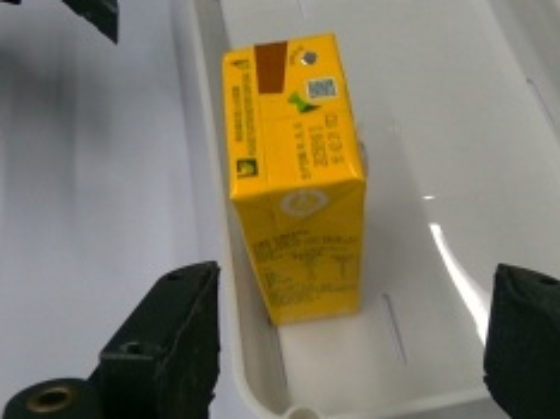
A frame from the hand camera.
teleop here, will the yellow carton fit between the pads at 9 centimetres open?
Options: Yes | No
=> Yes
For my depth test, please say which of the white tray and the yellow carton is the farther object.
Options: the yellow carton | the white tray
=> the white tray
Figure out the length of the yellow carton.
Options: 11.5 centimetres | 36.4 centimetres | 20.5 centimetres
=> 11.5 centimetres
